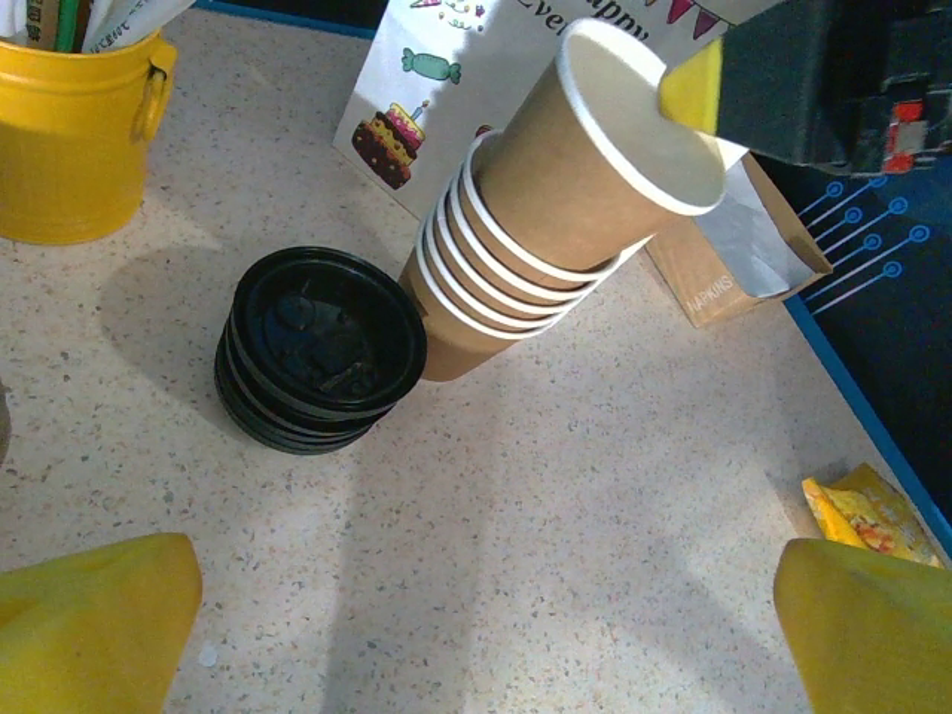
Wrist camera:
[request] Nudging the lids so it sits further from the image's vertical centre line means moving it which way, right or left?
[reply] left
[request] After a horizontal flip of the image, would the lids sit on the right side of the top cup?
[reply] yes
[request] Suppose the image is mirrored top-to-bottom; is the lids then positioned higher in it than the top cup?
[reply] yes
